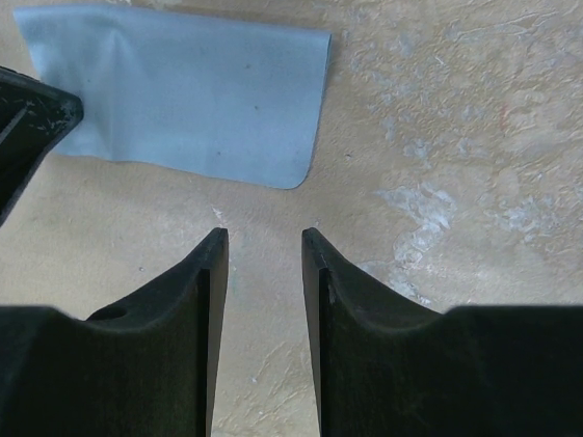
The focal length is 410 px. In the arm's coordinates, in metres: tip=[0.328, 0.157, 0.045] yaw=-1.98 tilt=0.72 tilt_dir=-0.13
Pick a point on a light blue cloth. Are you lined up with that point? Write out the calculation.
Light blue cloth: at (202, 94)
Spot straight below the gripper: (282, 213)
Offset right in the image ≈ -0.034 m
Offset up in the image ≈ 0.052 m
Image right, in the arm's axes = (cos(yaw), sin(yaw)) = (cos(-1.98), sin(-1.98)) = (-0.398, -0.917)
Image up, in the arm's axes = (-sin(yaw), cos(yaw)) = (0.917, -0.398)
Move = offset right × image right + offset up × image up = -0.034 × (-0.398, -0.917) + 0.052 × (0.917, -0.398) = (0.061, 0.010) m
New position = tip + move = (0.328, 0.157) + (0.061, 0.010) = (0.389, 0.167) m
Distance to move = √(0.061² + 0.010²) = 0.062 m
Lined up (within 0.02 m)? 0.062 ≥ 0.02, so no
